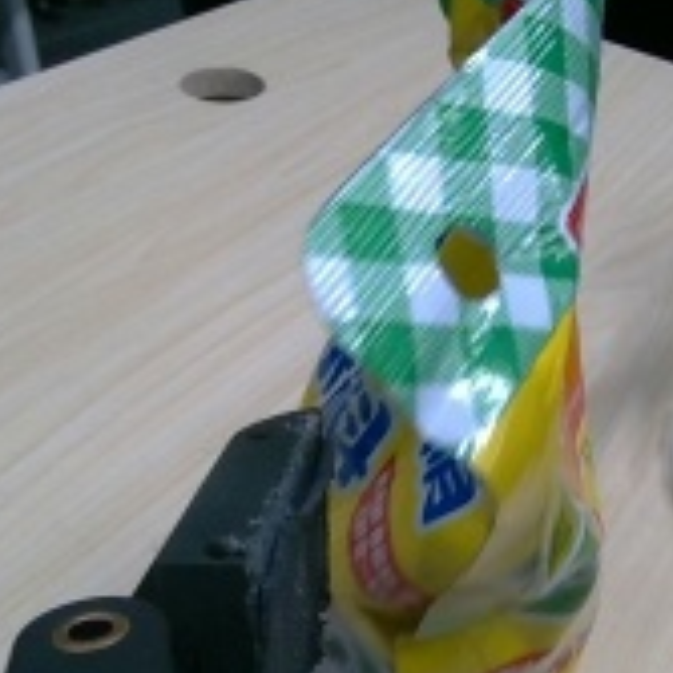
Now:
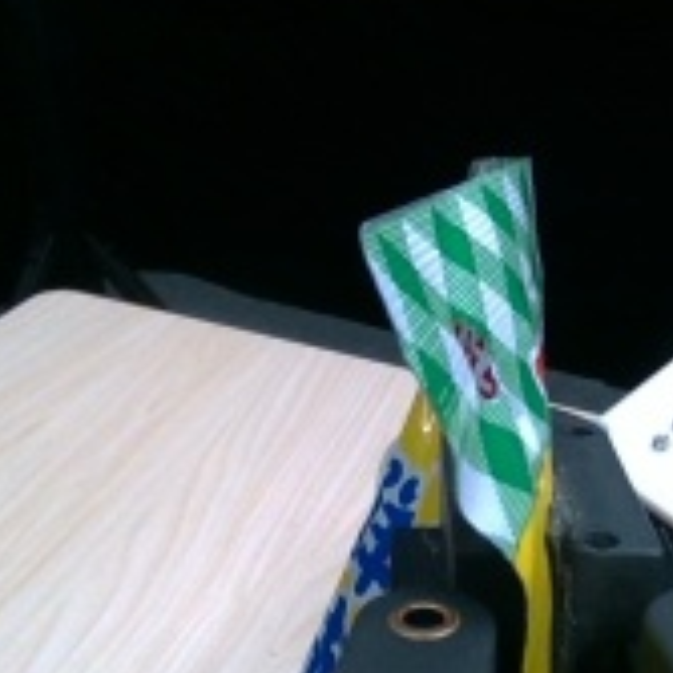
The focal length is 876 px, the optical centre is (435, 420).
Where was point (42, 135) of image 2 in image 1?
out of view
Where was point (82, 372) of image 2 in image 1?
[384, 30]
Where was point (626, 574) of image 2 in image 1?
on the gripper
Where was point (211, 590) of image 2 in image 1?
hidden
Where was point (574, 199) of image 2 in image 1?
out of view
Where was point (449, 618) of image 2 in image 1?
on the gripper
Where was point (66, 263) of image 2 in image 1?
hidden
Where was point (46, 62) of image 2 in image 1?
out of view
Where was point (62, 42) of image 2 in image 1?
out of view
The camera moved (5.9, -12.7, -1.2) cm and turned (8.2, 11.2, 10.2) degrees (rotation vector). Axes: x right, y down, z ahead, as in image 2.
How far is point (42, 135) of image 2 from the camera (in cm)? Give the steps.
Match in image 1: out of view, so can't triangulate
Estimated depth ≈ 144.0 cm
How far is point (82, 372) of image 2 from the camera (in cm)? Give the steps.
Match in image 1: (384, 30)
Lens distortion: small
Without the rotation = (384, 30) rotated by (-8.2, -11.2, -10.2) degrees = (158, 190)
Parallax in y = 190 − 372 = -182 px
Pixels from centre = 190 − 420 = -230 px
Depth = (focal length × move down − pixels from centre × move ahead) ÷ parallax = (876 × (-12.7) − (-230) × (-1.2)) ÷ (-182) = (-11125.2 − 276) ÷ (-182) = -11401.2 ÷ (-182) = 62.6 cm
